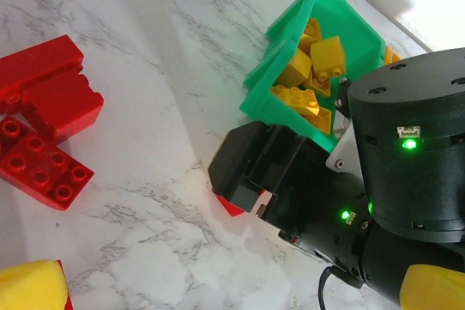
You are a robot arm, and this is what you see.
What is the depth gap between the gripper fingertips and the red studded block at 11,150, along the approach direction only? No need to be exact. Answer: 114 mm
how far left-right is the red studded block at 11,150 relative to the hand
No need to be exact. Answer: 136 mm left
